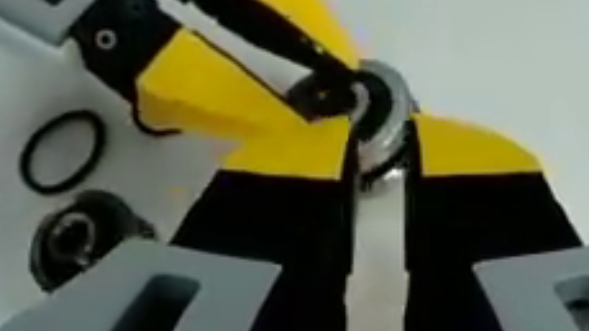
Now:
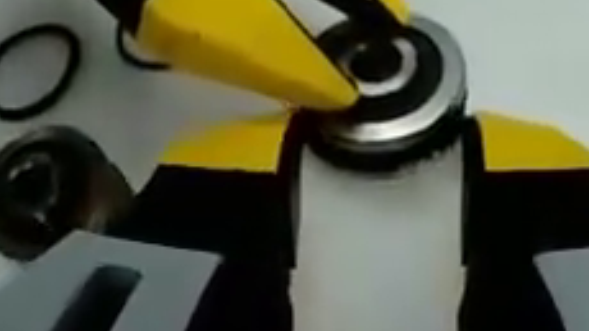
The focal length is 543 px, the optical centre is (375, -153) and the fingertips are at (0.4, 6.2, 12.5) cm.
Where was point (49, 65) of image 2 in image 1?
[80, 144]
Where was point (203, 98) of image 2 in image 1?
[213, 152]
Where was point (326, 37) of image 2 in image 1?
[295, 89]
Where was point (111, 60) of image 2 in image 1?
[131, 133]
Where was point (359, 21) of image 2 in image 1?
[321, 73]
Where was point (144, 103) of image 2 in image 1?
[164, 164]
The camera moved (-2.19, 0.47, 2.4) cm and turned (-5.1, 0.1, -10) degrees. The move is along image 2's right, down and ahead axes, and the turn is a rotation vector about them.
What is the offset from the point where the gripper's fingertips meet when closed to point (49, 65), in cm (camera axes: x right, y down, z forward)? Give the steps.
Same point in image 1: (80, 144)
Lens distortion: too large to triangulate
Depth ≈ 15.4 cm
Right of the camera ≈ -11.4 cm
Down from the camera ≈ 7.6 cm
Offset = (right, down, depth) − fingertips = (-11.4, 7.6, 15.4) − (0.4, 6.2, 12.5) = (-11.8, 1.4, 2.9) cm
Between the fingers? no
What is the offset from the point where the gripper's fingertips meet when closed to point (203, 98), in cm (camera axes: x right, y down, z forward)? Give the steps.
Same point in image 1: (213, 152)
Lens distortion: too large to triangulate
Depth ≈ 14.1 cm
Right of the camera ≈ -5.0 cm
Down from the camera ≈ 7.3 cm
Offset = (right, down, depth) − fingertips = (-5.0, 7.3, 14.1) − (0.4, 6.2, 12.5) = (-5.4, 1.1, 1.6) cm
Between the fingers? no
